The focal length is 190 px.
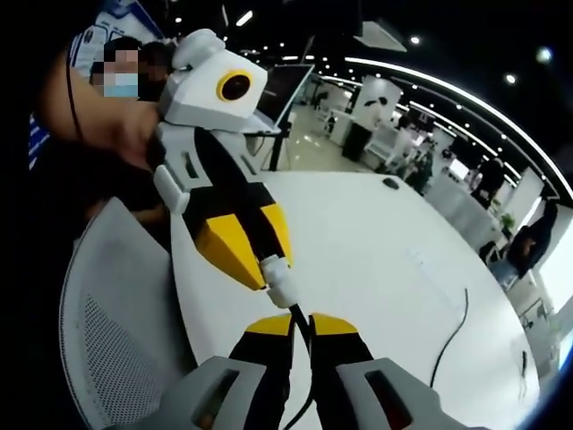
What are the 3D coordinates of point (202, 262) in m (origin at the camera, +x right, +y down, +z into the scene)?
(-0.168, 0.075, 0.313)

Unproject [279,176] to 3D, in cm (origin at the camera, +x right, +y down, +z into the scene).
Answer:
(-5.1, -15.6, 63.0)

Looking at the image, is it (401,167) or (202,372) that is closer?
(202,372)

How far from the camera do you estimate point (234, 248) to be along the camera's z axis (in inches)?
3.75

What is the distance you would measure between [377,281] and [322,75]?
21.844ft

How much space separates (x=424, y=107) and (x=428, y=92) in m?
0.634

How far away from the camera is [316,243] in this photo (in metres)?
0.433

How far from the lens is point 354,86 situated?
4.345 m

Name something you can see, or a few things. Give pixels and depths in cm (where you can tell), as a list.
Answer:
- gland [277,272]: 10.4 cm
- black cable [301,327]

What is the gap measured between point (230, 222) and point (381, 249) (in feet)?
1.545

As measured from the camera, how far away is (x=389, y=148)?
2.386 meters

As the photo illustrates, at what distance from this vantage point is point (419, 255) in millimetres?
503

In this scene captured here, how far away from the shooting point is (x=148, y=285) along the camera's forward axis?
0.712ft

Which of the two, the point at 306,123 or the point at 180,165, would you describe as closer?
the point at 180,165

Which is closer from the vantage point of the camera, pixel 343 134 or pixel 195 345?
pixel 195 345

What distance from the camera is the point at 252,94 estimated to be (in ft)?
0.375

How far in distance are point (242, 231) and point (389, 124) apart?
9.779 ft

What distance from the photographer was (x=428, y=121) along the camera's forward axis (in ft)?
7.917
